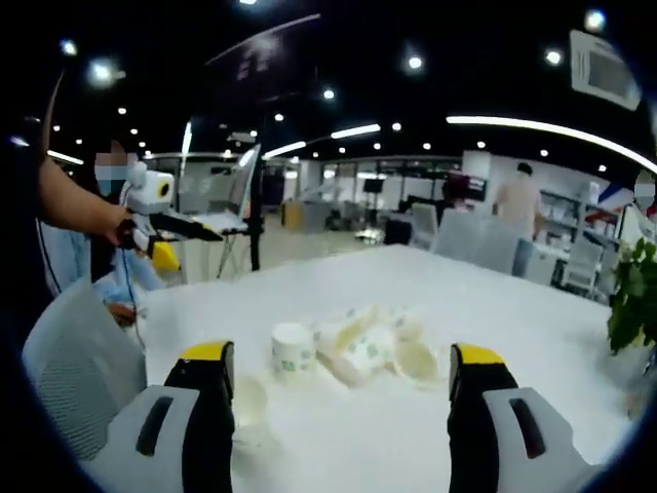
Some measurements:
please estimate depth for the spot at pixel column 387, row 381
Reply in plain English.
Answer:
Looking through the camera, the spot at pixel column 387, row 381 is about 27.6 cm away.
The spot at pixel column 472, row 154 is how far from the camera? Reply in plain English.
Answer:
The spot at pixel column 472, row 154 sits 415.6 cm from the camera.
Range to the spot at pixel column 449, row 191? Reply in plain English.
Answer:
The distance between the camera and the spot at pixel column 449, row 191 comes out to 261.9 cm.
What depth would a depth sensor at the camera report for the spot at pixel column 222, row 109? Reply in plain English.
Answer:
The photo places the spot at pixel column 222, row 109 at a depth of 57.0 cm.
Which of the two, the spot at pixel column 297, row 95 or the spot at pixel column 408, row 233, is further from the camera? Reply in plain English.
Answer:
Of the two, the spot at pixel column 297, row 95 and the spot at pixel column 408, row 233, the farther is the spot at pixel column 408, row 233.
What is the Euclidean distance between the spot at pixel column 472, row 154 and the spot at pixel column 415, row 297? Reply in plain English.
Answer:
The Euclidean distance from the spot at pixel column 472, row 154 to the spot at pixel column 415, row 297 measures 525.0 cm.
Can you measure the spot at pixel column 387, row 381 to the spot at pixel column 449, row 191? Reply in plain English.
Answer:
The distance from the spot at pixel column 387, row 381 to the spot at pixel column 449, row 191 is 290.8 cm.
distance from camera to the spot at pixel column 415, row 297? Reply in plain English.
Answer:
The spot at pixel column 415, row 297 lies at roughly 57.1 cm from the camera.
